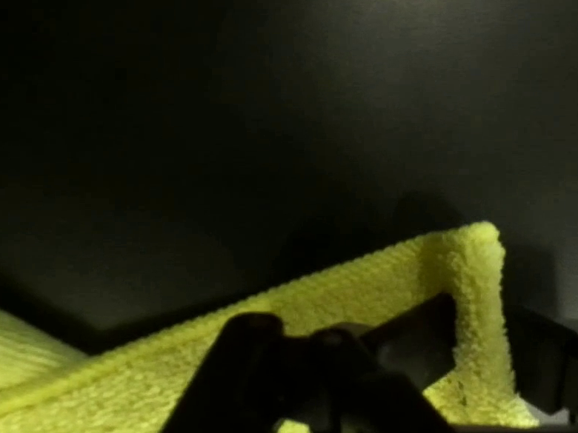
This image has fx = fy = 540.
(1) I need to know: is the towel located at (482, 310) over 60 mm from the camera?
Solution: yep
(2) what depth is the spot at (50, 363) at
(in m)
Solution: 0.16
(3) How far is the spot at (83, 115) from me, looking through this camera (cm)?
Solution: 16
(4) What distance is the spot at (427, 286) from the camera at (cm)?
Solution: 15
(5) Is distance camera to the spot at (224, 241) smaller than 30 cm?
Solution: yep
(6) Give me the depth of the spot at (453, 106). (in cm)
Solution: 16
